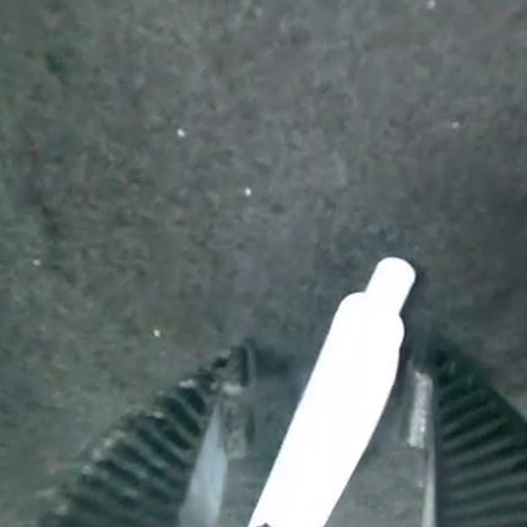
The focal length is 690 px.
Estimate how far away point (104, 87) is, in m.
0.094
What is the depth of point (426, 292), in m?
0.109
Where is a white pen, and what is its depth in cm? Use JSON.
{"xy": [353, 364], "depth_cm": 11.7}
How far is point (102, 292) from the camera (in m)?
0.115
